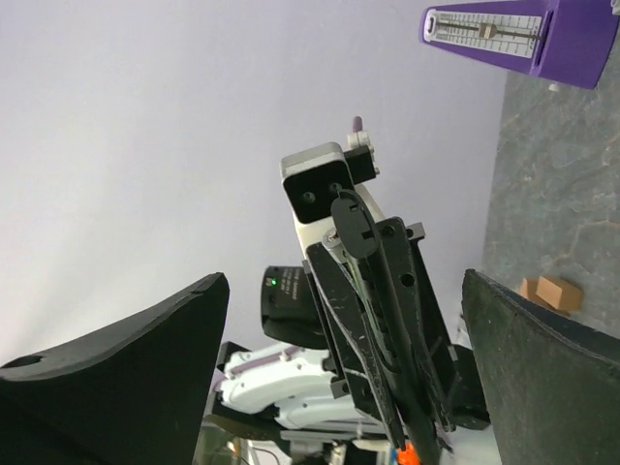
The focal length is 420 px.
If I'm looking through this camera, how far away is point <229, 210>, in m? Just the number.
0.791
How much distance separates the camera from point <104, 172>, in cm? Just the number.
79.5
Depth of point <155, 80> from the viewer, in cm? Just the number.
76.5
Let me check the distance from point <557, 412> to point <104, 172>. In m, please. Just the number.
0.843
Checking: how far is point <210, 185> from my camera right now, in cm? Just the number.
78.6
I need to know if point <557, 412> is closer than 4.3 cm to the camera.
Nope
